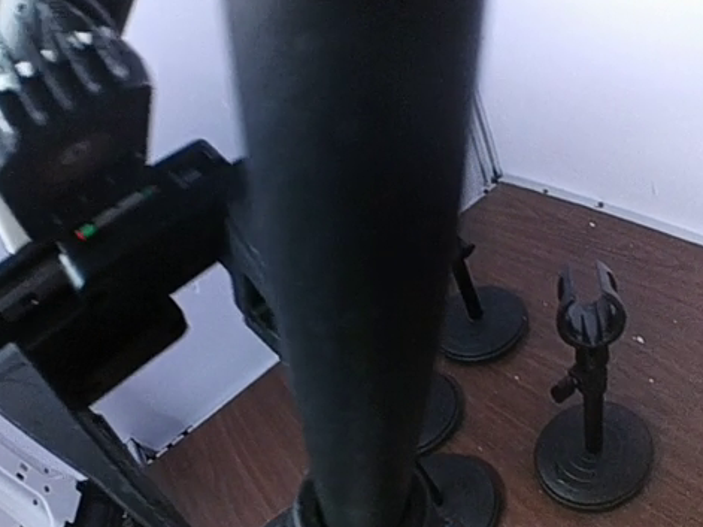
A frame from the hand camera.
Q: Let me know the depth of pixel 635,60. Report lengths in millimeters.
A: approximately 502 millimeters
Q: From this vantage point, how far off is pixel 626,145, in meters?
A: approximately 0.592 meters
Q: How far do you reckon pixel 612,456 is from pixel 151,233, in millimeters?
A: approximately 412 millimeters
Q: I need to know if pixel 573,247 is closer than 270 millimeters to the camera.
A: no
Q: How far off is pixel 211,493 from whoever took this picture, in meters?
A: approximately 0.539 meters
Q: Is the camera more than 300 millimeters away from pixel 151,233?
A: no
